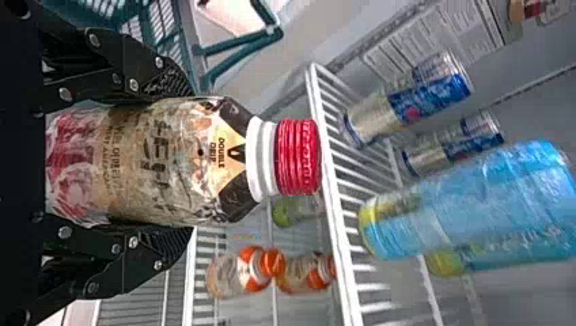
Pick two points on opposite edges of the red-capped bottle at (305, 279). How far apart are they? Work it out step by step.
Physical size: about 6.1 cm
Opposite edges: (304, 256), (307, 293)
Size in the image = sqrt((307 - 304)^2 + (293 - 256)^2) = 37 px
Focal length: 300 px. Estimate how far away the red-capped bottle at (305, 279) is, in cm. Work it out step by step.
Distance from the camera = focal length * physical size / size in the image = 300 * 6.1 / 37 = 49.5 cm
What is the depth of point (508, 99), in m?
0.49
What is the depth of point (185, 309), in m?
0.42
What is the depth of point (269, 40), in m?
0.34
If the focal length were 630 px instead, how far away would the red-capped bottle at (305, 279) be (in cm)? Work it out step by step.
Distance from the camera = focal length * physical size / size in the image = 630 * 6.1 / 37 = 103.9 cm
